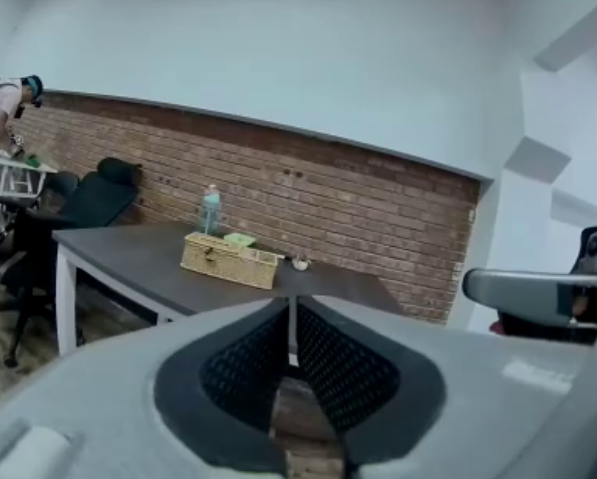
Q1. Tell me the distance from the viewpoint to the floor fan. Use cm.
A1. I don't see a floor fan.

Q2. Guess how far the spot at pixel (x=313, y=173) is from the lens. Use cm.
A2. 129 centimeters

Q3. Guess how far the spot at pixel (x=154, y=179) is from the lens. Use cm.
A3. 139 centimeters

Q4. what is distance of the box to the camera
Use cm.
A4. 76 centimeters

